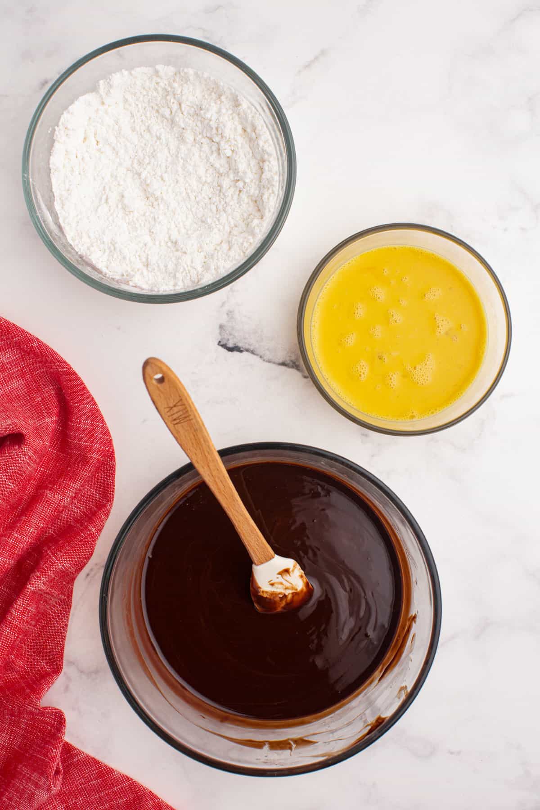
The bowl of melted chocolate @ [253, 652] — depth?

56 centimetres

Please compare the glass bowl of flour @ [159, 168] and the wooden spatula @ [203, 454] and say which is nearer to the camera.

the wooden spatula

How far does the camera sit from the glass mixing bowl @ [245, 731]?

57 centimetres

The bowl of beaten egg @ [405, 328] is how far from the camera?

60 centimetres

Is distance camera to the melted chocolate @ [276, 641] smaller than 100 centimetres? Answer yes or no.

yes

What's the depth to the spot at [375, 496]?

56 centimetres

